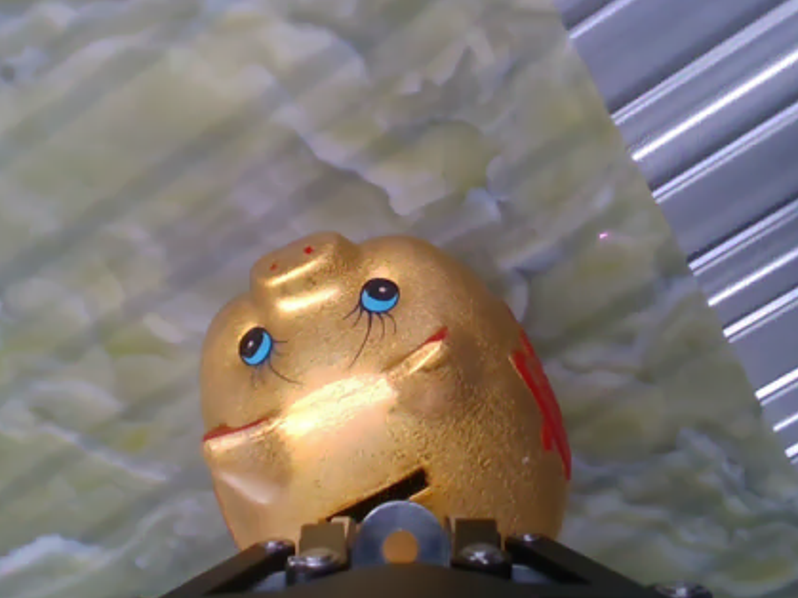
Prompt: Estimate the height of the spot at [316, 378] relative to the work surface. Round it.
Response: The spot at [316, 378] is 10 centimetres above the work surface.

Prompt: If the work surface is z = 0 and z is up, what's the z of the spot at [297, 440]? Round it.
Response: Measured up from the work surface, the spot at [297, 440] is at 11 centimetres.

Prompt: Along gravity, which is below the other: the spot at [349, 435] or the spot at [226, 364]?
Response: The one that's lower is the spot at [226, 364].

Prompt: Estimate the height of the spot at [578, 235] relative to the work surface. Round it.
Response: The spot at [578, 235] is 0 centimetres above the work surface.

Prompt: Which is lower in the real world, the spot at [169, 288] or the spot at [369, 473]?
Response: Of the spot at [169, 288] and the spot at [369, 473], the spot at [169, 288] is lower.

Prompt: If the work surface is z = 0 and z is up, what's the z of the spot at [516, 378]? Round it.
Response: Relative to the work surface, the height of the spot at [516, 378] is 9 centimetres.

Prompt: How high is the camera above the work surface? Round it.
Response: The camera is 34 centimetres above the work surface.

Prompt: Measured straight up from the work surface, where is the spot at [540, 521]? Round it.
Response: The spot at [540, 521] is 11 centimetres above the work surface.

